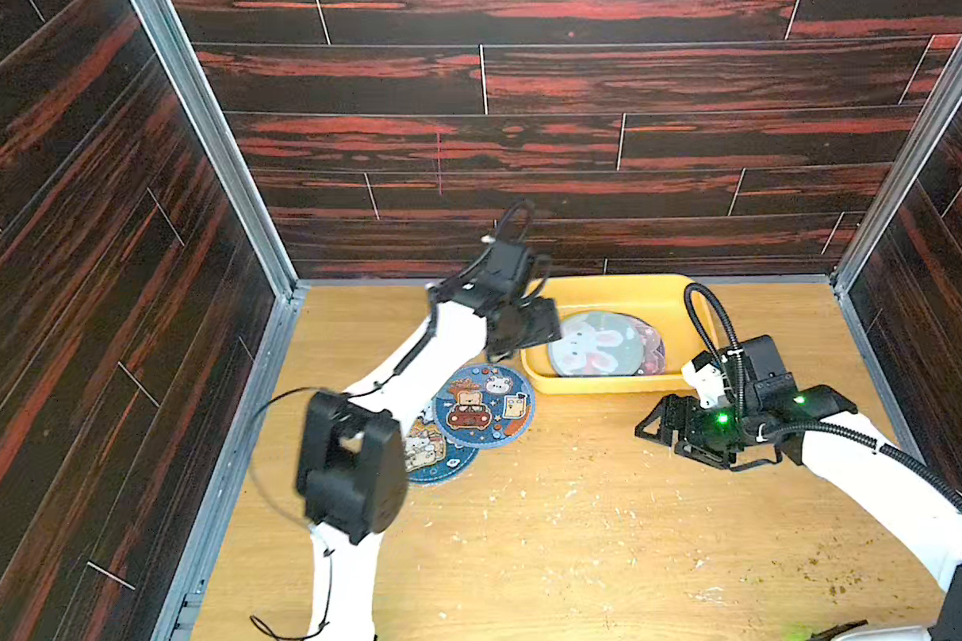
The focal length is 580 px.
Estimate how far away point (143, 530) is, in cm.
81.3
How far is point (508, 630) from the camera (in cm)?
81.4
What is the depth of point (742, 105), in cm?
94.3
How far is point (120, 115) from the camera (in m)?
0.78
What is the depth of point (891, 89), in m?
0.93
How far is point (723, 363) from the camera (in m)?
0.70
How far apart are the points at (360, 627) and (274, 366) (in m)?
0.61
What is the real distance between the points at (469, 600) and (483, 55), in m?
0.80
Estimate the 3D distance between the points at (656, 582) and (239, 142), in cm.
99.0
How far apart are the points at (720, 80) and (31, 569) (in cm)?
109.6
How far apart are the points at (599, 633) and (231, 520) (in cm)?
58.4
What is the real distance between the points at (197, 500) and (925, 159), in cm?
135.0
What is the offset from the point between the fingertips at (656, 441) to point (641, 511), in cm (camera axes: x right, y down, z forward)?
-1.0, 12.1, 6.6
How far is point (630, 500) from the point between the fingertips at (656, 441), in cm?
14.2
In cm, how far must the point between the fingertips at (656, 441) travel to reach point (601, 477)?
14.9
